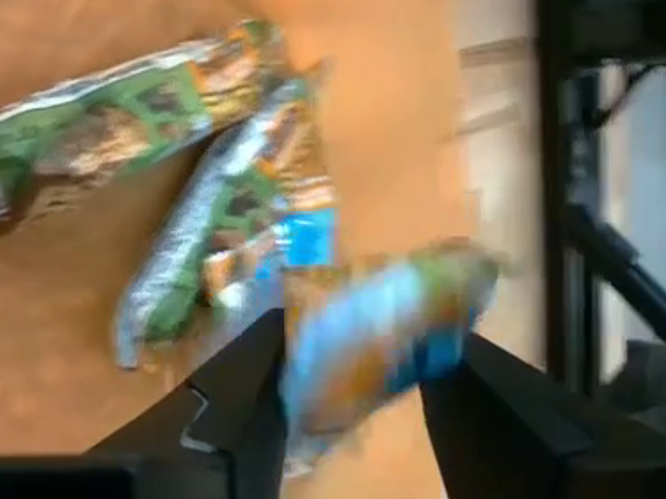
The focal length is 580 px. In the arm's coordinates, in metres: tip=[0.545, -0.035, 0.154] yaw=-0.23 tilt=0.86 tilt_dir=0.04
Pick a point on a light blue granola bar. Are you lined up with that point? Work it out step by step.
Light blue granola bar: pixel (379, 336)
Going straight down, the gripper lands at: (61, 258)
Error right in the image ≈ -0.018 m (measured in the arm's xy plane; from this camera angle, the point appears right of the landing spot)
Error up in the image ≈ 0.008 m (measured in the arm's xy plane; from this camera angle, the point appears below the landing spot)
Image right, in the arm's axes = (cos(yaw), sin(yaw)) = (cos(-0.23), sin(-0.23)) = (0.974, -0.228)
Image up, in the arm's axes = (-sin(yaw), cos(yaw)) = (0.228, 0.974)
Move = error right · image right + error up · image up = -0.018 · (0.974, -0.228) + 0.008 · (0.228, 0.974) = (-0.016, 0.012) m
Goal = tip + move = (0.545, -0.035) + (-0.016, 0.012) = (0.529, -0.023) m
Length of the move = √((-0.016)² + 0.012²) = 0.02000 m
Lined up (within 0.02 m)? 0.02000 ≥ 0.02, so no
